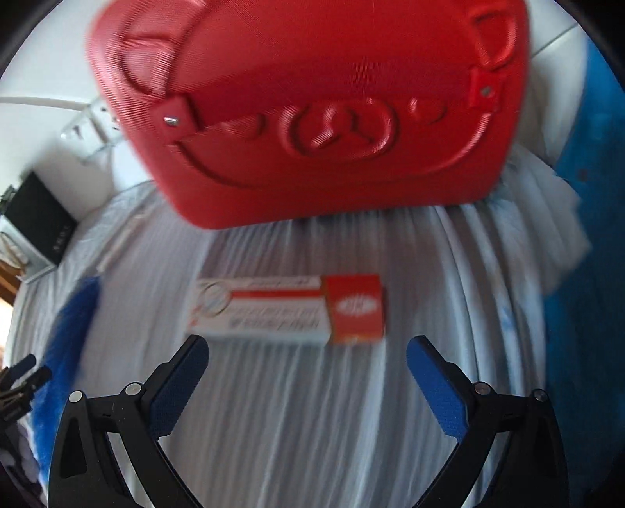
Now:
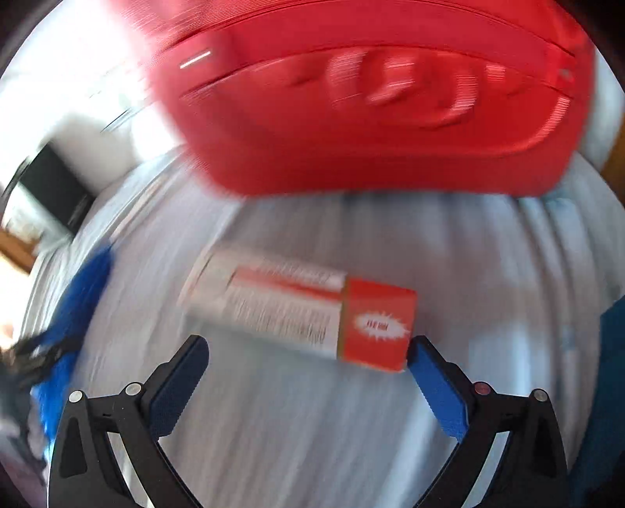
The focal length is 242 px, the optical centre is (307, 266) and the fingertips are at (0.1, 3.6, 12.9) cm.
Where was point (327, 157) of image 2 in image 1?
[283, 191]
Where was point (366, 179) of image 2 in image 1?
[317, 206]
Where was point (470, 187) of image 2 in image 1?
[404, 203]
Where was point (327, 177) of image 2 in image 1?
[285, 207]
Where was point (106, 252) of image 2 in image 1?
[94, 279]
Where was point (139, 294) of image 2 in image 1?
[130, 315]
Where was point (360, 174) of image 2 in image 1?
[312, 202]
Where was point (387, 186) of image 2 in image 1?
[335, 209]
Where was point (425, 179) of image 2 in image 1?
[366, 201]
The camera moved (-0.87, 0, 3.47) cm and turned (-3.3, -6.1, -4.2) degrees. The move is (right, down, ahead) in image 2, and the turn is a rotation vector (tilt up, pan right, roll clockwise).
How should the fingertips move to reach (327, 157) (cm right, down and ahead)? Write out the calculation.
Match in image 1: (283, 191)
Lens distortion: too large to triangulate
Depth by eye ≈ 13.6 cm
Right of the camera ≈ 1.2 cm
Down from the camera ≈ -6.6 cm
Offset = (right, down, depth) - fingertips = (1.2, -6.6, 13.6) - (0.1, 3.6, 12.9) = (1.1, -10.2, 0.7) cm
Would closing now pinch that exact spot? no
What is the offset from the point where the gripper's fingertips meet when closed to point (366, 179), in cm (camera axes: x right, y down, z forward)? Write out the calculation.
Match in image 1: (317, 206)
Lens distortion: too large to triangulate
Depth by eye ≈ 14.9 cm
Right of the camera ≈ 3.9 cm
Down from the camera ≈ -5.8 cm
Offset = (right, down, depth) - fingertips = (3.9, -5.8, 14.9) - (0.1, 3.6, 12.9) = (3.8, -9.4, 2.0) cm
Would closing now pinch that exact spot? no
